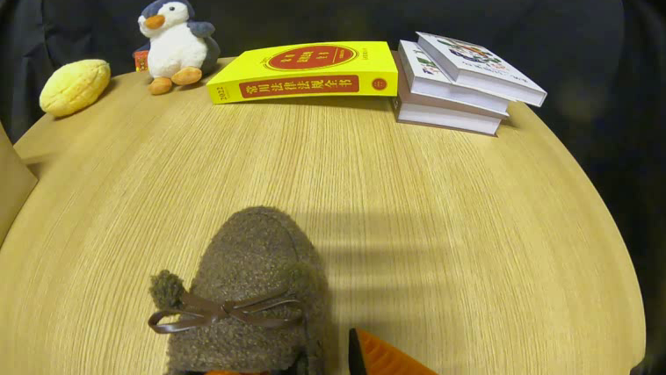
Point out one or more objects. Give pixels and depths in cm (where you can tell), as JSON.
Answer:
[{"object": "little brown bow", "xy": [226, 312]}, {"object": "wooden table", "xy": [450, 241], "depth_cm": 23.4}, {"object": "yellow bun-shaped toy", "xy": [75, 86]}, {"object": "toy penguin", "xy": [175, 46], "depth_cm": 39.5}, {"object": "fuzzy brown shoe", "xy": [251, 286]}, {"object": "yellow book", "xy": [305, 72], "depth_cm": 34.9}]

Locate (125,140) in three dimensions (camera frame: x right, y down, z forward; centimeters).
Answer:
(-29.6, -8.7, 33.4)

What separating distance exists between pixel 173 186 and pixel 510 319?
0.349 meters

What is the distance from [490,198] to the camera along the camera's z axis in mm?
274

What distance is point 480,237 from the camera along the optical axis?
0.780 ft

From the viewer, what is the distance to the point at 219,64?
0.516m

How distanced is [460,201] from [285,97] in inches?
11.19

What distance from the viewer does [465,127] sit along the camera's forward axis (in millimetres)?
370

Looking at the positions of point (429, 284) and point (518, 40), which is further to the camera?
point (518, 40)

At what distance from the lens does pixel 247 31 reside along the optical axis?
1.934 ft

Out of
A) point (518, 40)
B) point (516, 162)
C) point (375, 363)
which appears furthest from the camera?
point (518, 40)

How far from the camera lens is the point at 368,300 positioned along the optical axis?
195 mm

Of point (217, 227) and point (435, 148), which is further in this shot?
point (435, 148)

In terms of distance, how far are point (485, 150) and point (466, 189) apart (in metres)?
0.097

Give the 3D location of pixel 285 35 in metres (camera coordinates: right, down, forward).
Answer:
(-0.104, -0.420, 0.593)

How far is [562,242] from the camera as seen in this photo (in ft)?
0.772

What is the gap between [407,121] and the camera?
362 mm

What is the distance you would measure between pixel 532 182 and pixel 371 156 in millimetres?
210
